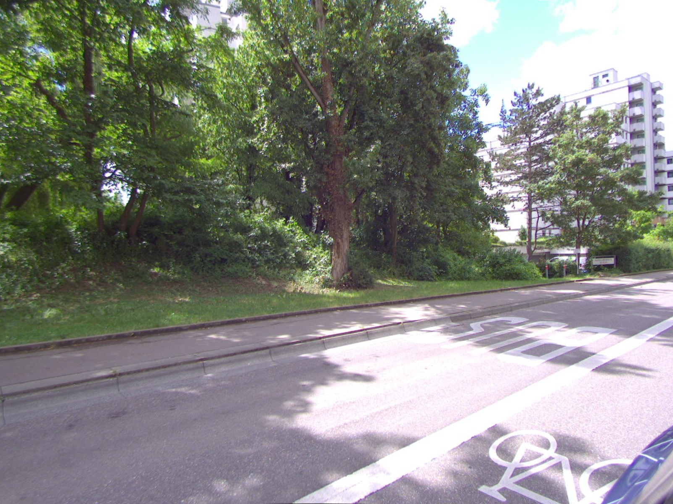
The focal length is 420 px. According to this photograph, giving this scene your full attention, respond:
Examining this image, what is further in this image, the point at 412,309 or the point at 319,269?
the point at 319,269

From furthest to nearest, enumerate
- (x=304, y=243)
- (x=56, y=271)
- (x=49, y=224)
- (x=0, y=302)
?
(x=304, y=243) → (x=49, y=224) → (x=56, y=271) → (x=0, y=302)

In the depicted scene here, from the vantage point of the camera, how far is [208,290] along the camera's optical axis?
11.6 meters

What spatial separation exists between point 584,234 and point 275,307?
74.8 ft

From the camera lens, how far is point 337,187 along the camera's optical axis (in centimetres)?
1333

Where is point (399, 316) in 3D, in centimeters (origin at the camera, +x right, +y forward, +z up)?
(125, 846, -124)

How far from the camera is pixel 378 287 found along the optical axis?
13523 millimetres

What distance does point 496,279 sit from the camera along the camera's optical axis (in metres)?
17.5

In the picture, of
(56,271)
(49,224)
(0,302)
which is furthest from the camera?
(49,224)

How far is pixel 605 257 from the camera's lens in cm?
2500

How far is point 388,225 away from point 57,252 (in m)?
15.1

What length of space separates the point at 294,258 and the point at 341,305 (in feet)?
18.2

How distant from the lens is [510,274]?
21.1 metres

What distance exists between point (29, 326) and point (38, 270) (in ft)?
14.8

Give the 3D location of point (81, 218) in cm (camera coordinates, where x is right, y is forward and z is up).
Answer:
(-837, 1332, 106)

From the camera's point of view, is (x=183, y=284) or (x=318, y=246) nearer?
(x=183, y=284)

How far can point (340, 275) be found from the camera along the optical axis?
13748 mm

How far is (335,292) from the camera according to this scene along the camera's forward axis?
37.1 ft

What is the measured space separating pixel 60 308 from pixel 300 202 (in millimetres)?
14091

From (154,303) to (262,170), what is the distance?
16.5 meters

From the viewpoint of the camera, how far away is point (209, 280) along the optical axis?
487 inches

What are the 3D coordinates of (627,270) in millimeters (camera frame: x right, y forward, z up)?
(17017, 25285, -1054)

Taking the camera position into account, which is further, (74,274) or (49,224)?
(49,224)
